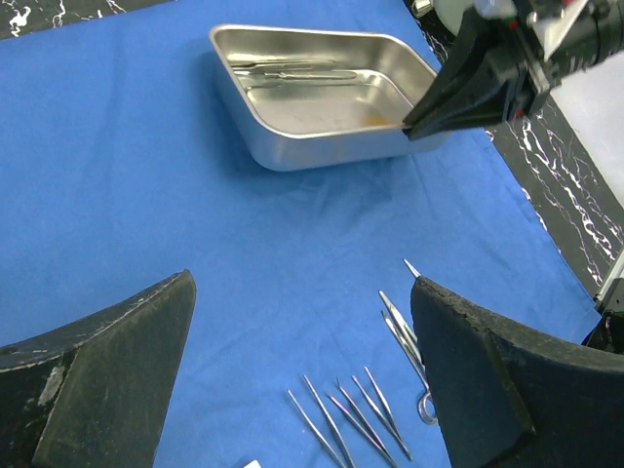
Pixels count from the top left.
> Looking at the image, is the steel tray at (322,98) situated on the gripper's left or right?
right
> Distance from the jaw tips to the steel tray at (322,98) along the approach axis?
approximately 30.9 cm
